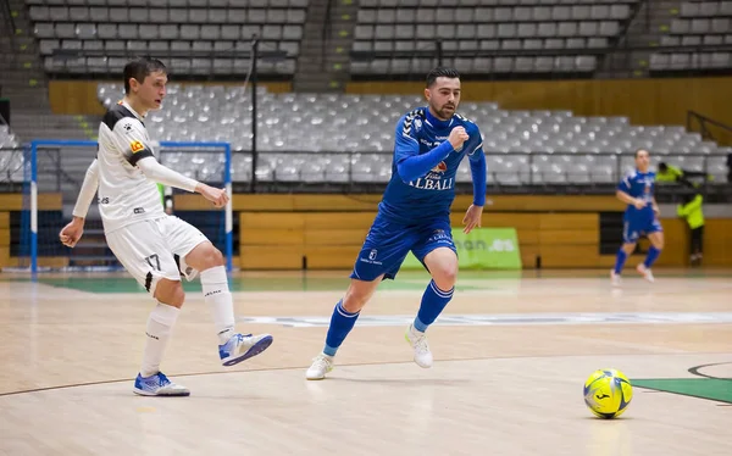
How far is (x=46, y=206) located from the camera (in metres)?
21.4

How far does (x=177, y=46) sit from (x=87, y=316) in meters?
15.7

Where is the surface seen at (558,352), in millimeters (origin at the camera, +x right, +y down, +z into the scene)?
(1469, 956, 8844)

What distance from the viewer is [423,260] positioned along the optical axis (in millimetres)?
7742

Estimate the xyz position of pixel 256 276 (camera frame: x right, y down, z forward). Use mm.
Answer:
(-1922, 848, 20359)

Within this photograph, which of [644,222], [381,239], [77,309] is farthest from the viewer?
[644,222]

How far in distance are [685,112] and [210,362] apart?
21.5 meters

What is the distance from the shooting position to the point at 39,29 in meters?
26.5

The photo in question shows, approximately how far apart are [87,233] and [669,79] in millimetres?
14210

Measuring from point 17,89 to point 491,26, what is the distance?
1126 centimetres

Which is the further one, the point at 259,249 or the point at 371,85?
the point at 371,85

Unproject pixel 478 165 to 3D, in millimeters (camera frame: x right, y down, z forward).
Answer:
(780, -435, 8000)

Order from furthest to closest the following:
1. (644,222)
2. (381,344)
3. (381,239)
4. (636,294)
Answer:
(644,222), (636,294), (381,344), (381,239)

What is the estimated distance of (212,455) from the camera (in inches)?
191

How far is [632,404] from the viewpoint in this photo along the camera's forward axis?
6.25 m

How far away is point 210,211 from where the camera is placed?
2198 cm

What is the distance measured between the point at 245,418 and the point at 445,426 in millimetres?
1019

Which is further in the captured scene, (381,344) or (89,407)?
(381,344)

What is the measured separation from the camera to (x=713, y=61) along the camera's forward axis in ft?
90.5

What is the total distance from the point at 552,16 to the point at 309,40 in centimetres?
602

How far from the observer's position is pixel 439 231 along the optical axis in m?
7.76

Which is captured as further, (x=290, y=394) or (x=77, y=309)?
(x=77, y=309)

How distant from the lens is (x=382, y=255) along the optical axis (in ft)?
25.1
